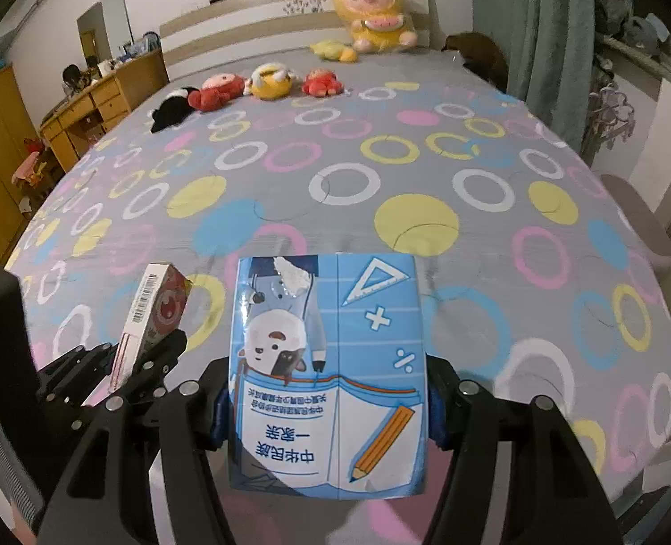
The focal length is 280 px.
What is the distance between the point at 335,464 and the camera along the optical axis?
0.213ft

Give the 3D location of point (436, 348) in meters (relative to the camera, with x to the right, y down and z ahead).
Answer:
(0.094, 0.071, 0.237)

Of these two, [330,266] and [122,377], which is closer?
[330,266]

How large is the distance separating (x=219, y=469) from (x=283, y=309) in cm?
20.4

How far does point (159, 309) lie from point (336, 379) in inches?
5.60

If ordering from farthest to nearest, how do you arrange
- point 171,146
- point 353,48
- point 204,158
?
point 353,48
point 171,146
point 204,158

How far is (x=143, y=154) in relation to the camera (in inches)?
23.28

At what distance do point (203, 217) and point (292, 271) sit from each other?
0.350 metres

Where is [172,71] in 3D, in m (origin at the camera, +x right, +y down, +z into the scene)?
(-1.149, -1.415, 1.285)

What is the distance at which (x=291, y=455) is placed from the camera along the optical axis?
0.217ft

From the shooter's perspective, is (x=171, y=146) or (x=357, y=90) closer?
(x=171, y=146)

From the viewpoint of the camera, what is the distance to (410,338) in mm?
80

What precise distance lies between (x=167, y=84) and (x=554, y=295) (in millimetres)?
2374

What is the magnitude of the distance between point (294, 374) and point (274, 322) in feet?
0.056

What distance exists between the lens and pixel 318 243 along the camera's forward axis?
0.325 meters

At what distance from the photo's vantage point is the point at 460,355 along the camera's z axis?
23.0 centimetres

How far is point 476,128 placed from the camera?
19.50 inches

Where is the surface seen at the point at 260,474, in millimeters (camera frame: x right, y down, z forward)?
(-22, 60, 63)

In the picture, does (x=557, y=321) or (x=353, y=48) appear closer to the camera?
(x=557, y=321)

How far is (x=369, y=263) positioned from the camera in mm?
89

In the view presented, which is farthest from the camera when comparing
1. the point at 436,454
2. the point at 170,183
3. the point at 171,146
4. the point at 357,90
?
the point at 357,90

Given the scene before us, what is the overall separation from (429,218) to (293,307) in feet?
0.976

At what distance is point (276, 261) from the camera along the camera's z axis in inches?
3.56
